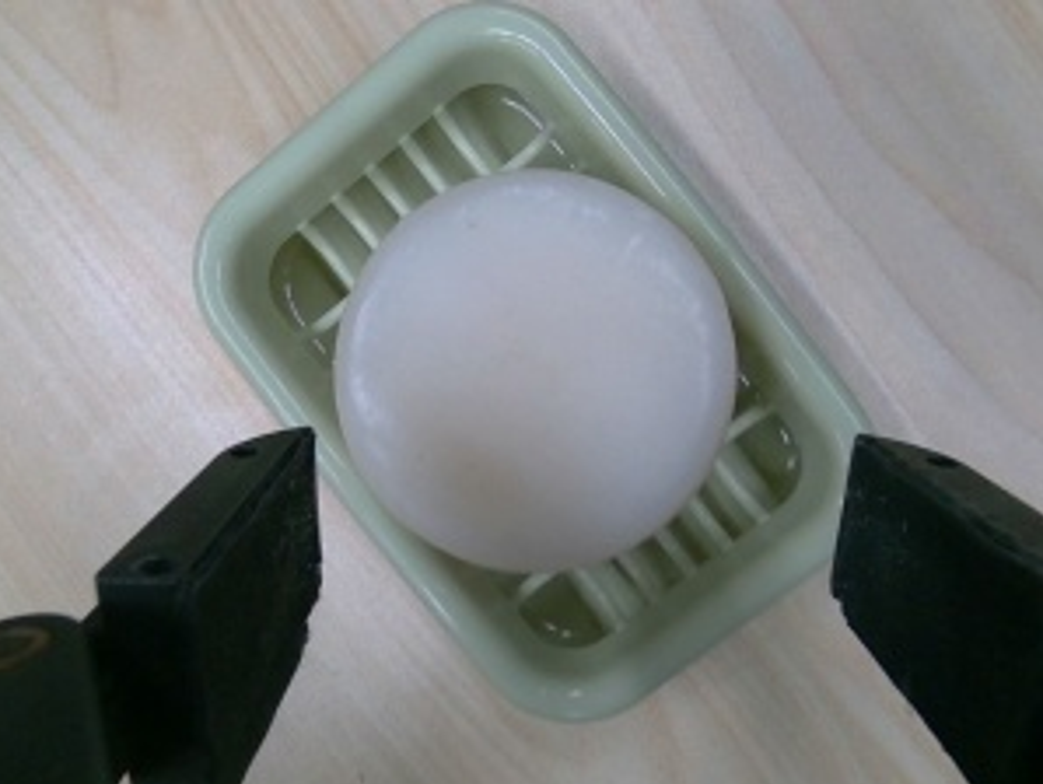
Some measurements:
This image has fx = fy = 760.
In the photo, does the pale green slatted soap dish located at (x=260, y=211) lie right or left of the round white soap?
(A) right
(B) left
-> B
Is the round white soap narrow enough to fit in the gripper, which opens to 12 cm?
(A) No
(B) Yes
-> B
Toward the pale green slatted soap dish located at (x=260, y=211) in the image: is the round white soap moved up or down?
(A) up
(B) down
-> A
